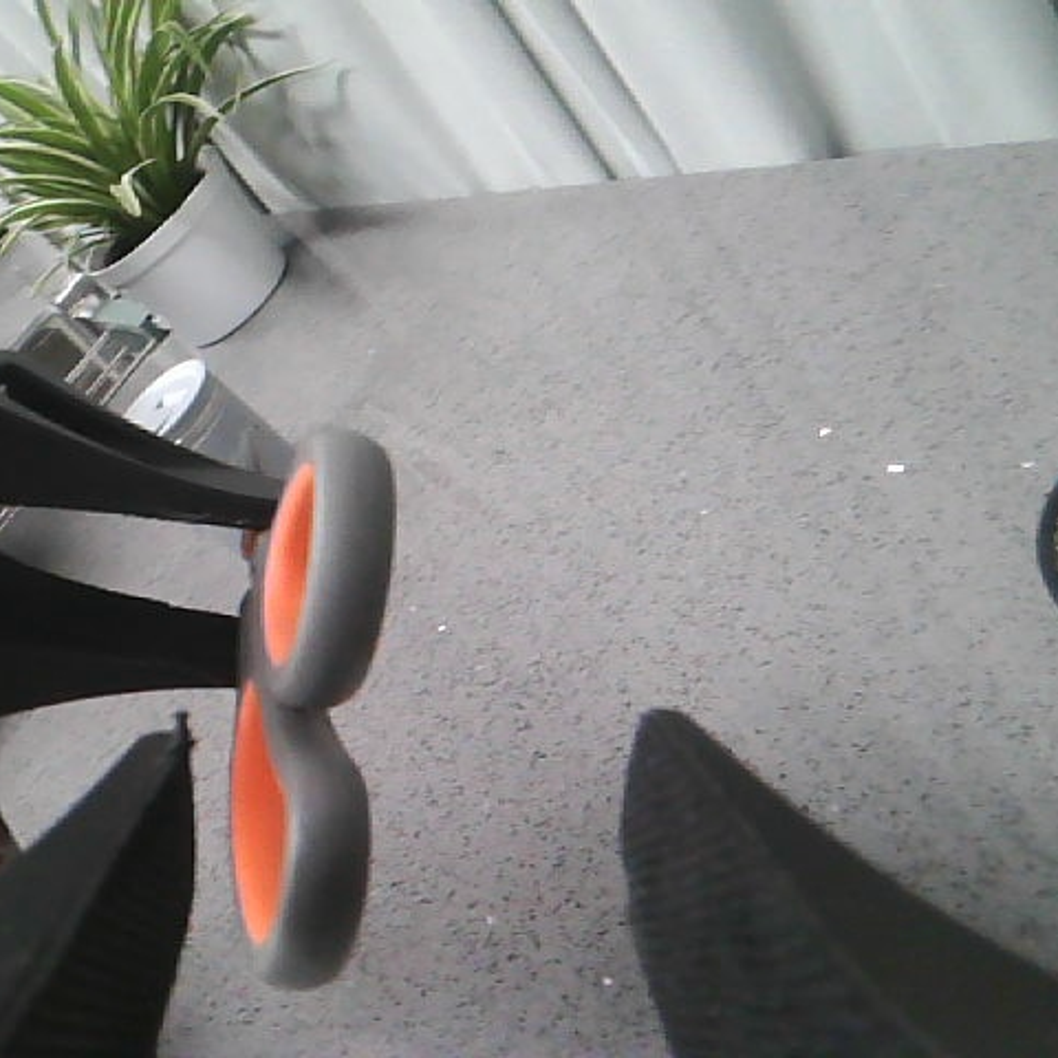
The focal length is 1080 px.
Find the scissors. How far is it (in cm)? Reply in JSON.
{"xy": [322, 563], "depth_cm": 14.1}
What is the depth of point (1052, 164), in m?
0.53
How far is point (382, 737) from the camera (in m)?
0.57
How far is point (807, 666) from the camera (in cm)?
43.7
